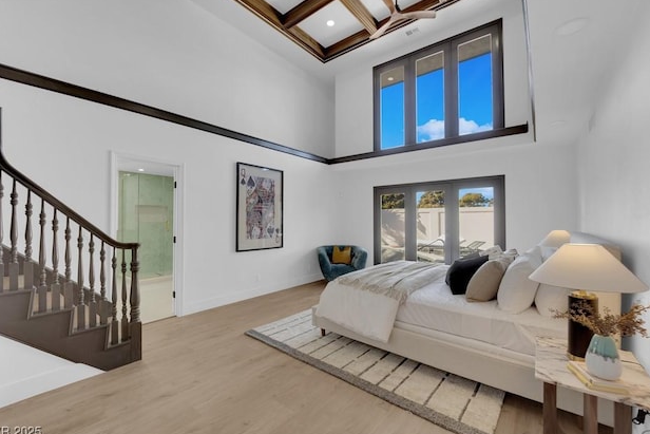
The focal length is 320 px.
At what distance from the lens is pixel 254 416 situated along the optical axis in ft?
7.16

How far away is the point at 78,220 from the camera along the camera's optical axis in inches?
103

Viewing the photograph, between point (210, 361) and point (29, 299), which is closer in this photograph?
point (29, 299)

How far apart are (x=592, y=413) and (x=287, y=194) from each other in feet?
15.5

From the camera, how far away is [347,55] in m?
6.01

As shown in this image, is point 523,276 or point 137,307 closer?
point 523,276

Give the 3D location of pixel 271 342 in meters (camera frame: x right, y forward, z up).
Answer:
(-0.55, 3.26, -1.30)

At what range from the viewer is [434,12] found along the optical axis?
4.67 meters

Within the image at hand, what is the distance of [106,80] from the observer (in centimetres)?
356

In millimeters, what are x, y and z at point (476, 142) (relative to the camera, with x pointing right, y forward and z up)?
(2285, 4845, 1132)

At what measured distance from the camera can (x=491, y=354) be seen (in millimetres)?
2364

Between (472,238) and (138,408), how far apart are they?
488 cm

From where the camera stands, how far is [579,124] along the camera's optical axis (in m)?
3.42

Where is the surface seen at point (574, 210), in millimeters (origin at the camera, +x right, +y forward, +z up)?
(3375, 4356, 85)

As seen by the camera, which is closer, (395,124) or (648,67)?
(648,67)

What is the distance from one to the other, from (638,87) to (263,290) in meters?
4.77

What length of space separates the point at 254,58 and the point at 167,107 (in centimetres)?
194

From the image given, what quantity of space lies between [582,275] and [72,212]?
140 inches

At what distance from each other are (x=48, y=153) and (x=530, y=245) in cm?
603

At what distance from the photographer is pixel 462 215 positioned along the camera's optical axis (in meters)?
5.32

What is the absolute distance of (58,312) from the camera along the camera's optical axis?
2.43m

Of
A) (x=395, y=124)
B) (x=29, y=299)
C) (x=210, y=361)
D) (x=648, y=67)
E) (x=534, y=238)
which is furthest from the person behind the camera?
(x=395, y=124)

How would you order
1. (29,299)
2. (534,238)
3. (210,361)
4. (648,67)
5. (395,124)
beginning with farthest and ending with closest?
(395,124), (534,238), (210,361), (29,299), (648,67)
